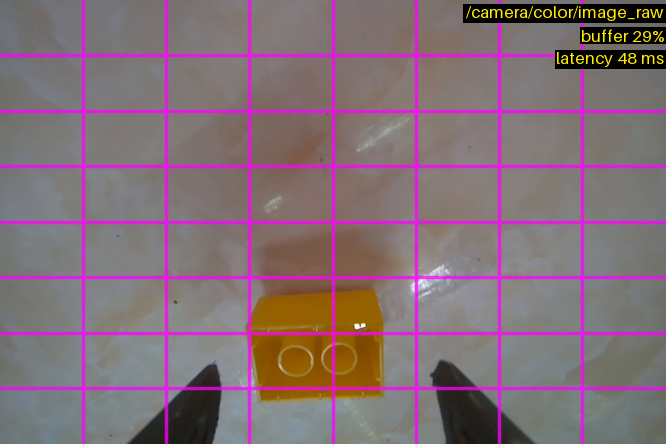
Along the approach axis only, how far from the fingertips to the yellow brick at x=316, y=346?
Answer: Approximately 0.5 in.
